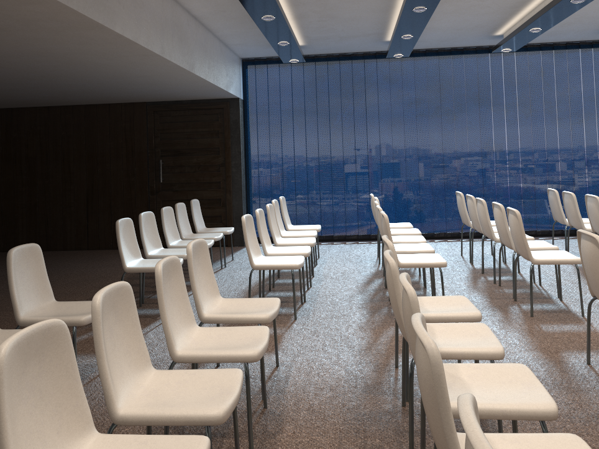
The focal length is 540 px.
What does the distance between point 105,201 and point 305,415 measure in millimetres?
7068

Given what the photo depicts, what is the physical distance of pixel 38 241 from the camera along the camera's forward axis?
372 inches

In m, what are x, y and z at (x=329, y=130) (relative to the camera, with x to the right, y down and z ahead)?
(0.49, -1.57, 9.00)

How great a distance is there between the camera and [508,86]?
8611mm

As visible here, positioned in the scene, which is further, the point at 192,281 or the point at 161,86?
the point at 161,86

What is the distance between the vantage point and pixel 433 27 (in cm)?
717

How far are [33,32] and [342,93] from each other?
5.58 metres

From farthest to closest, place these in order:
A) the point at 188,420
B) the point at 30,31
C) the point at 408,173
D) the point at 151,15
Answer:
1. the point at 408,173
2. the point at 151,15
3. the point at 30,31
4. the point at 188,420

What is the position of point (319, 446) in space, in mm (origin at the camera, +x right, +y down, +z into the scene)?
(96, 1064, 2847)

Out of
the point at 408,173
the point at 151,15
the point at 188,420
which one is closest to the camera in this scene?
the point at 188,420

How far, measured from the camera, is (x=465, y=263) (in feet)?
23.2

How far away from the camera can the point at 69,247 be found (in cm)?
940

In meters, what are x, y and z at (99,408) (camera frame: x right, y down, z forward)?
(-1.16, 1.05, 3.37)

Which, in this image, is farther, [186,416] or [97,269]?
[97,269]

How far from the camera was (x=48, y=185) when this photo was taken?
931 cm

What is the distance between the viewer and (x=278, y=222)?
7.05 m

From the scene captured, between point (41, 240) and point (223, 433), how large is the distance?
24.9ft

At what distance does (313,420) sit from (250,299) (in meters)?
0.95

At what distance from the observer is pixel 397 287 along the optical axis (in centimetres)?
270

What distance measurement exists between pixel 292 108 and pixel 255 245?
4259mm

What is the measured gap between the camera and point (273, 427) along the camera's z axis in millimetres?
3051

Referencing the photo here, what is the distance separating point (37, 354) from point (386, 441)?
1.75m

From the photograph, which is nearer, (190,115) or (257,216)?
(257,216)
